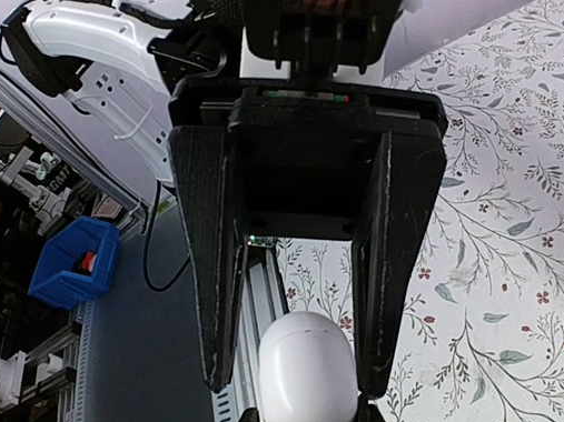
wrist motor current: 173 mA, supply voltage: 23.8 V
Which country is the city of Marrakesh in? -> Marrakesh is in Morocco.
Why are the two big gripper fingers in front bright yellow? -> They're black, not yellow.
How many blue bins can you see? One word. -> One
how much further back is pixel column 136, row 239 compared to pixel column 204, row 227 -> 68.0 centimetres
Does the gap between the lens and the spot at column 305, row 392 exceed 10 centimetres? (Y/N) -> N
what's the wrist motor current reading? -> It's 173 mA.
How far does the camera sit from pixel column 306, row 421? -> 7.3 centimetres
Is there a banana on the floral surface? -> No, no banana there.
